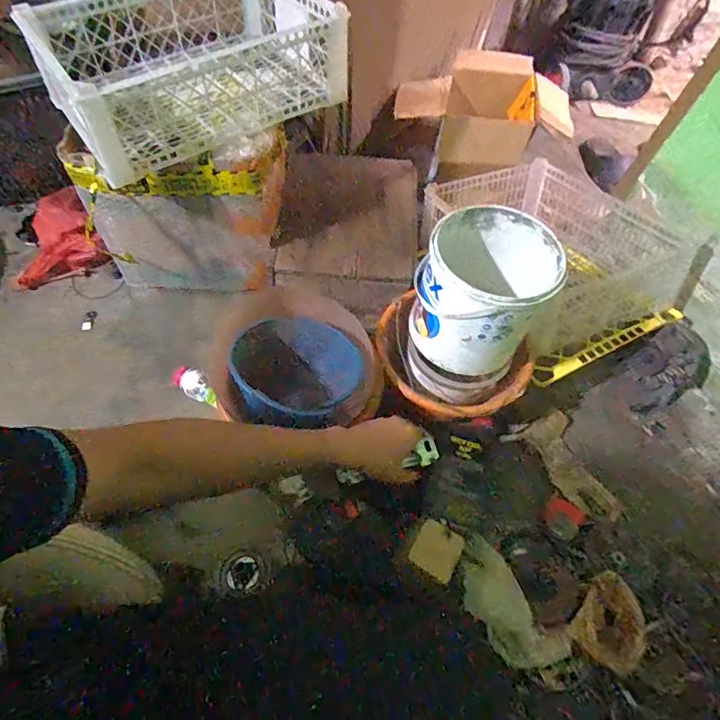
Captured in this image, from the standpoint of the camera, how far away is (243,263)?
0.925m

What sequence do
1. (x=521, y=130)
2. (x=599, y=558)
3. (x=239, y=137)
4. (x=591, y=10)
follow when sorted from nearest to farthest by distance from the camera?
(x=239, y=137) → (x=599, y=558) → (x=521, y=130) → (x=591, y=10)

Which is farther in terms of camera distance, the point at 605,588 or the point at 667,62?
the point at 667,62

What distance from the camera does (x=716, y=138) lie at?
86.8 cm

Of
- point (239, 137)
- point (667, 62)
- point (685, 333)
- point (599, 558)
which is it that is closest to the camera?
point (239, 137)

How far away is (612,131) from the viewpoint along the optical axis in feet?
4.653

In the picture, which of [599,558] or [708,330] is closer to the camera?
[599,558]

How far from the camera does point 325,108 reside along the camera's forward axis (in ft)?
2.586

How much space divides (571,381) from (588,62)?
1.102 meters

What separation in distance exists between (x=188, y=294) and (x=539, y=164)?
82.3 cm

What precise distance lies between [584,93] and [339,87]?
105.6 cm

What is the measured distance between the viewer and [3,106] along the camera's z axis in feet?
2.560

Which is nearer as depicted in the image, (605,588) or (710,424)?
(605,588)

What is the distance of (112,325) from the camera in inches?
36.62

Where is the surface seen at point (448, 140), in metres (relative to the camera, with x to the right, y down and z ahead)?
(0.200, -0.505, 1.074)

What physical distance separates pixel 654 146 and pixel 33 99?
3.844 feet

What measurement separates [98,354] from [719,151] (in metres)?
1.220

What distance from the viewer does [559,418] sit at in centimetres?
89.1

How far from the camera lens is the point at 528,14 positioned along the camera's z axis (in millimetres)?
1411

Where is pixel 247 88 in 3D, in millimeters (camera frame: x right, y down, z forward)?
(-173, -418, 689)

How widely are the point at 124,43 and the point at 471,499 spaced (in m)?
0.949

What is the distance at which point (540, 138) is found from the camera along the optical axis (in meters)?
1.082

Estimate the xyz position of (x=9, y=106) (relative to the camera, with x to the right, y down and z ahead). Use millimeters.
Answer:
(-639, -463, 786)
